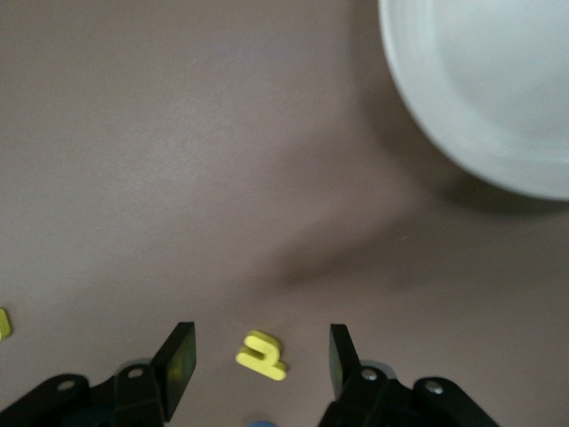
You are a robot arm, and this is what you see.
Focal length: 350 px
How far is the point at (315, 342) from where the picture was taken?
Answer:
~8.9 inches.
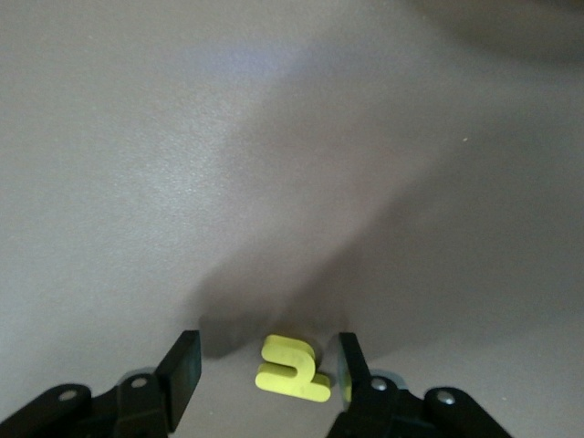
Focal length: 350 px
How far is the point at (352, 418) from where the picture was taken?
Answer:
~3.6 inches.
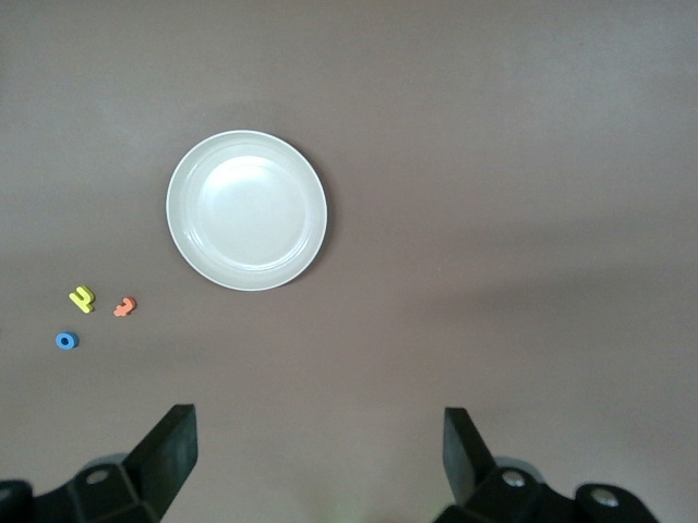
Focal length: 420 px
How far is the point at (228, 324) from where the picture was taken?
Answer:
~22.9 inches.
